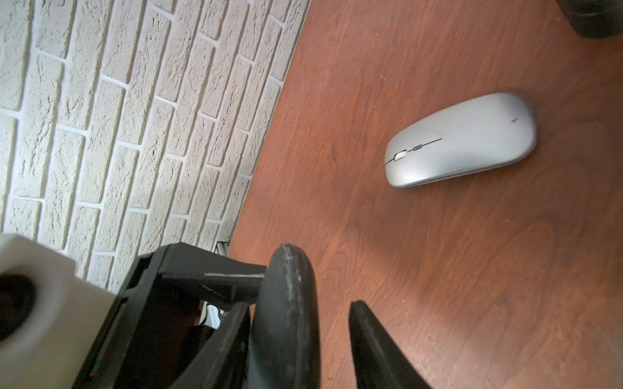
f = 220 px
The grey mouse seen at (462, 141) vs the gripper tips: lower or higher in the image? Higher.
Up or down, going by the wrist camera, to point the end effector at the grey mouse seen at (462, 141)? Up.
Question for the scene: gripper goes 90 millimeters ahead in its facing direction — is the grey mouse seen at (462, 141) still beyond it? Yes.
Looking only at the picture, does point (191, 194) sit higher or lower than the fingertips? Higher.
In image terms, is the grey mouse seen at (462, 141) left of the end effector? No.
